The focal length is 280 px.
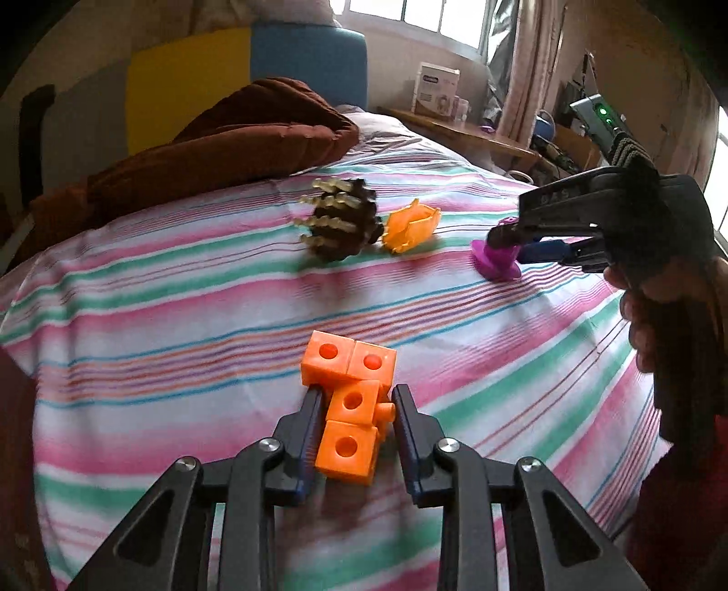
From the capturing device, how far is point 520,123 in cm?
104.6

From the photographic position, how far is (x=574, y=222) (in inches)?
4.67

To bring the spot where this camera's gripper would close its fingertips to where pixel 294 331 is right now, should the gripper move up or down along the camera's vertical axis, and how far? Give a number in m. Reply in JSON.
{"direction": "up", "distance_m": 0.027}

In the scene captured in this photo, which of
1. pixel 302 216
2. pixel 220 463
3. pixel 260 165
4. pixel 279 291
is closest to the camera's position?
pixel 220 463

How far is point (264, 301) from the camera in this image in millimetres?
166

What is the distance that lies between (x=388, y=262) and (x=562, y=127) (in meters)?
2.174

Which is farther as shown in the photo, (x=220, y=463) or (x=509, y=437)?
(x=509, y=437)

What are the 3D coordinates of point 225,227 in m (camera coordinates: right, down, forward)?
(-0.115, -0.079, 0.217)

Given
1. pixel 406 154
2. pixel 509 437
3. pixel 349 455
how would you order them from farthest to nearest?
pixel 406 154
pixel 509 437
pixel 349 455

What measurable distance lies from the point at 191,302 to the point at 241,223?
0.099 m

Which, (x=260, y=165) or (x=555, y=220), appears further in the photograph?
(x=260, y=165)

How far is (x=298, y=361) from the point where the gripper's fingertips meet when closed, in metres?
0.034

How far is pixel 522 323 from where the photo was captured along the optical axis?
0.588ft

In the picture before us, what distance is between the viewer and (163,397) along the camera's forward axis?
0.369 ft

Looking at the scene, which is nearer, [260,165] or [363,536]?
[363,536]

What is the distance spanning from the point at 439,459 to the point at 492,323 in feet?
0.422

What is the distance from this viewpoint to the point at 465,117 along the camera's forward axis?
1019mm

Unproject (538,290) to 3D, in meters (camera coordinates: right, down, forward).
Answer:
(0.160, -0.024, 0.209)

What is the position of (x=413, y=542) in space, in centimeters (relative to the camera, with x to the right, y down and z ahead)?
(2.3, 9.1, 8.5)

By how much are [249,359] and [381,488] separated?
0.090 metres

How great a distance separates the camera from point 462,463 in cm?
6.8

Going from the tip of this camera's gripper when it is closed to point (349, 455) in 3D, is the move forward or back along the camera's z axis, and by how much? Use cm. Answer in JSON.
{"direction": "back", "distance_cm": 3.9}

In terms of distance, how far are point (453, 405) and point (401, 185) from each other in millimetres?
280

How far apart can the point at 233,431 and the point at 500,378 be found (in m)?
0.144

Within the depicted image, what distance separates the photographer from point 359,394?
0.341 feet

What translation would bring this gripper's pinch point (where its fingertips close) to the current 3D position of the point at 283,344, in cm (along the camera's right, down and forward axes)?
(-4.0, -2.1, 1.6)

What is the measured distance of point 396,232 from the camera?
212 mm
